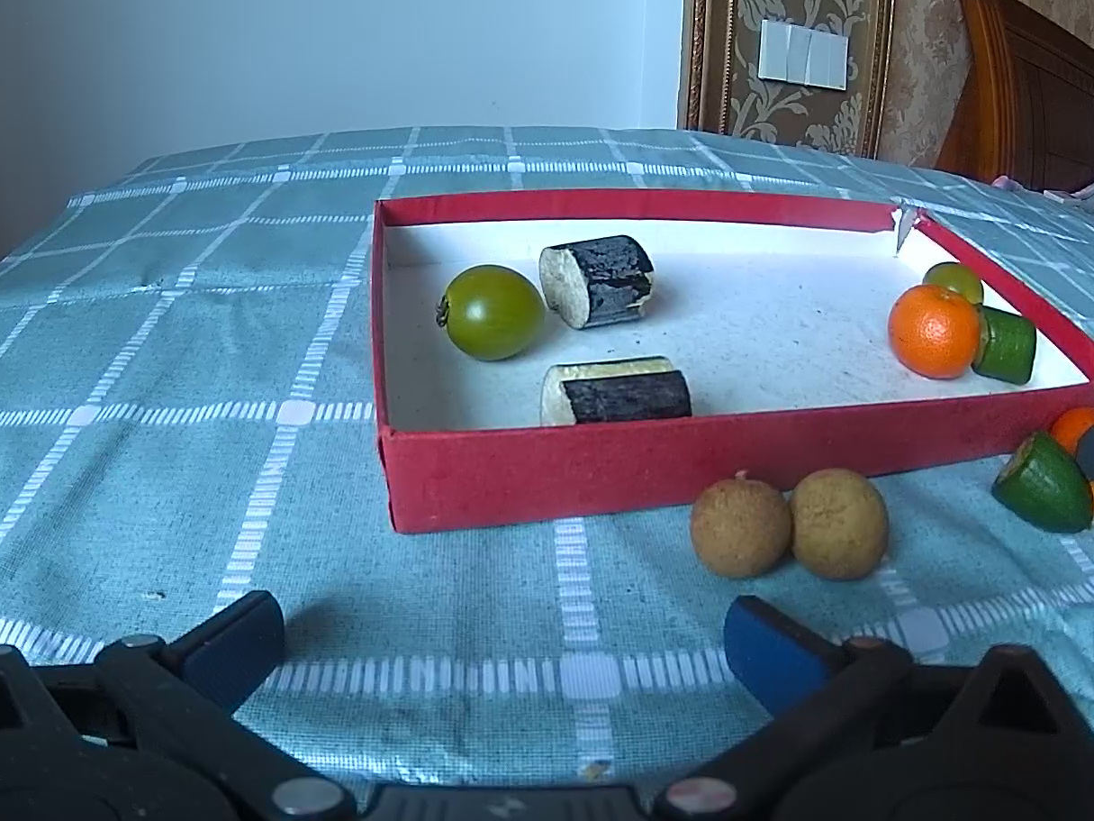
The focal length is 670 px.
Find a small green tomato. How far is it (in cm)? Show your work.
Location: (492, 310)
Edges: (446, 289), (536, 335)
Apparent span = sqrt((536 - 446)**2 + (335 - 289)**2) = 101 px
Actual span ~ 3.4 cm
Depth = focal length * actual span / apparent span = 670 * 3.4 / 101 = 22.6 cm
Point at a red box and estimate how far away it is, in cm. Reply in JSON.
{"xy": [802, 278], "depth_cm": 31.0}
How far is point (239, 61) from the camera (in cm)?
65.7
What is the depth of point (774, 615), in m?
0.12
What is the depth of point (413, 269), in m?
0.30
